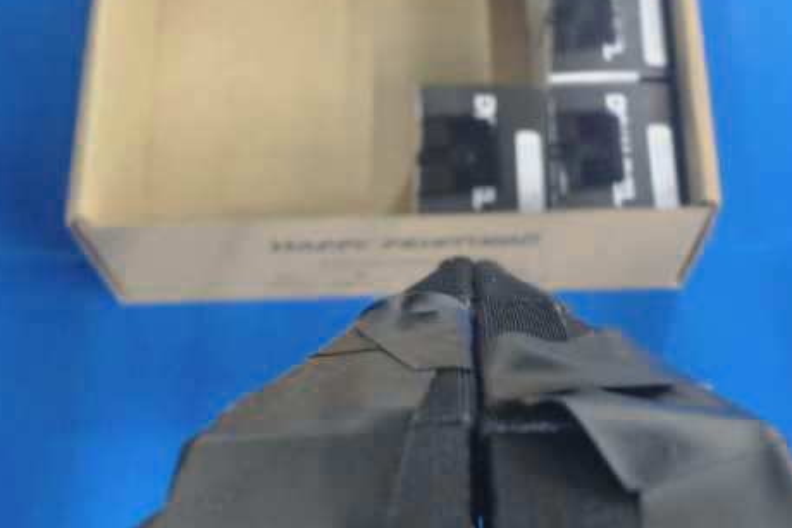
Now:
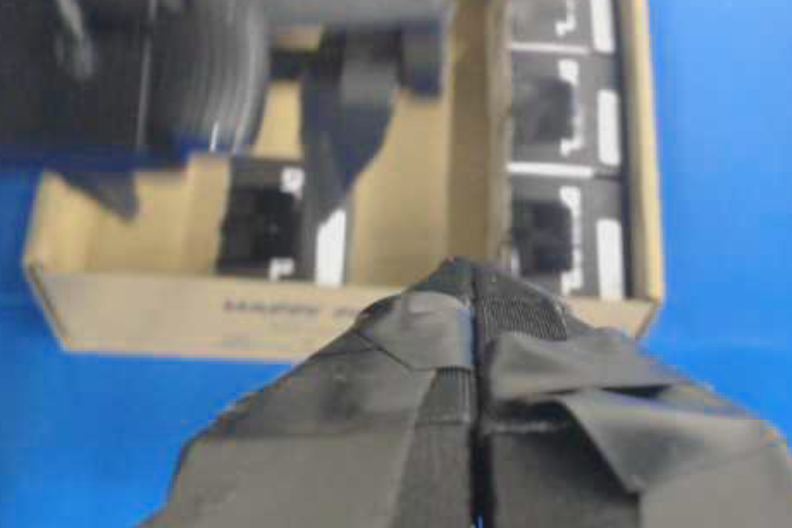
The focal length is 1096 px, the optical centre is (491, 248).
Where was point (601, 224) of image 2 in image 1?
[651, 130]
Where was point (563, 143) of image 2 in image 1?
[605, 48]
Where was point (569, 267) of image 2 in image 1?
[620, 178]
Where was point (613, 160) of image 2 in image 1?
[659, 61]
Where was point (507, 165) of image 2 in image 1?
[548, 77]
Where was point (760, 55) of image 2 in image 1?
out of view
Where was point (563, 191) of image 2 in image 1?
[609, 99]
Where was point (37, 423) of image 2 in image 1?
[101, 377]
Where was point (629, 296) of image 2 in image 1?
[684, 202]
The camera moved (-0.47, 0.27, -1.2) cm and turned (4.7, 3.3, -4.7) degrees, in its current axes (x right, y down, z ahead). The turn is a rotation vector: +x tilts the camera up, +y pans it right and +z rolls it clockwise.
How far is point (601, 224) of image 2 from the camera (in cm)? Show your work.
Match in image 1: (651, 130)
Lens distortion: small
Corrected for the turn = (651, 130) rotated by (-4.7, -3.3, 4.7) degrees = (592, 232)
Disparity in x = 592 - 601 = -9 px, too small to triangulate
Estimated depth ≈ 42.4 cm
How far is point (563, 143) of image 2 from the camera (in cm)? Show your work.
Match in image 1: (605, 48)
Lens distortion: small
Corrected for the turn = (605, 48) rotated by (-4.7, -3.3, 4.7) degrees = (553, 148)
Disparity in x = 553 - 563 = -10 px
Pixels from centre = 553 - 491 = 62 px
Depth = (focal length * move right - pixels from centre * move ahead) / disparity = (1096 * (-0.47) - 62 * (-1.2)) / (-10) = (-515.12 - (-74.4)) / (-10) = -440.72 / (-10) = 44.1 cm
